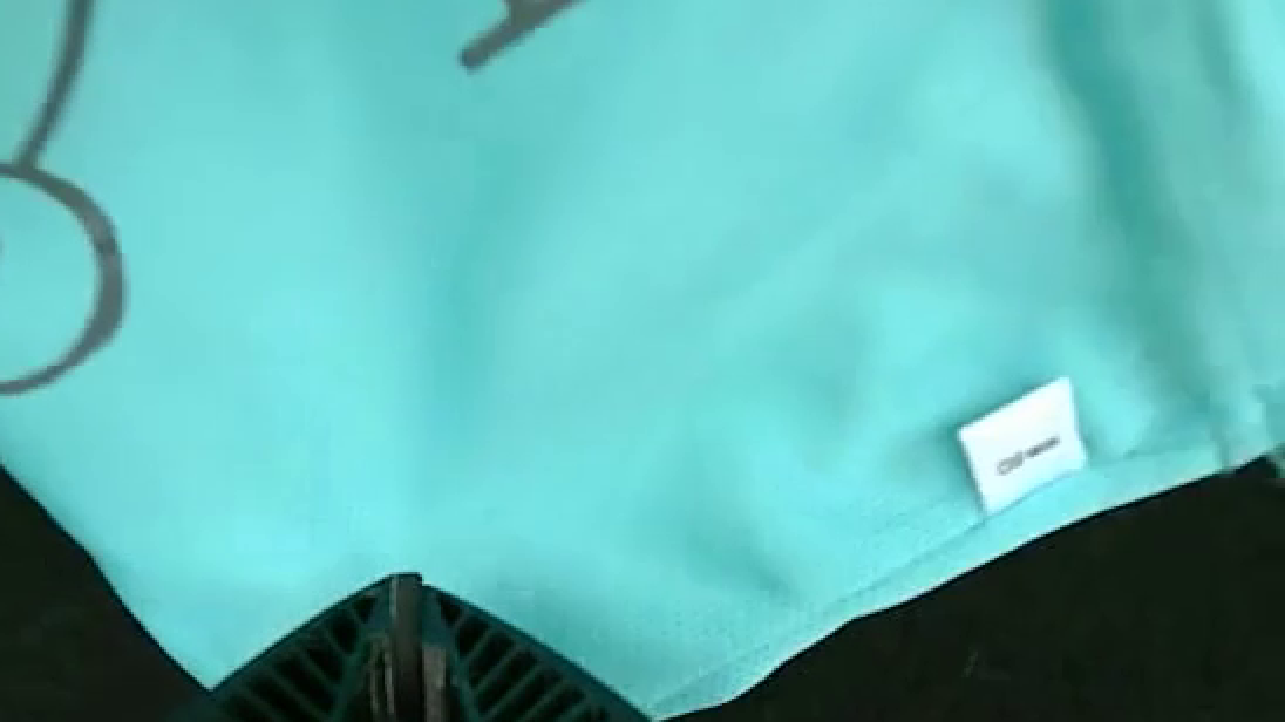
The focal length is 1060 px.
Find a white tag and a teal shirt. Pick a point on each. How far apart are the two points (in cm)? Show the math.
White tag: at (1021, 446), depth ~ 15.4 cm
Teal shirt: at (559, 268), depth ~ 14.4 cm
Gap across the image ~ 7.1 cm
Depth gap = 15.4 - 14.4 = 1.0 cm
Distance = sqrt(gap across the image**2 + depth gap**2) = sqrt(7.1**2 + 1.0**2) = 7.2 cm
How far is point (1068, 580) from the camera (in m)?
0.164
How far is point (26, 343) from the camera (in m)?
0.146
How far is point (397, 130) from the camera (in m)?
0.138
